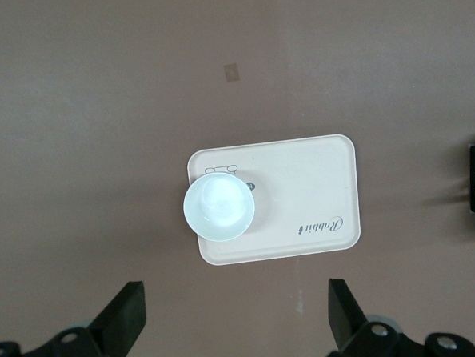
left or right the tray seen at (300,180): right
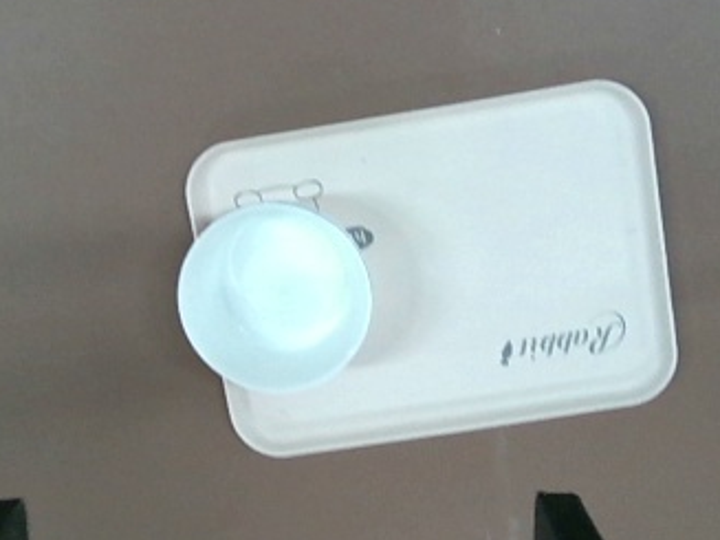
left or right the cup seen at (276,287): left
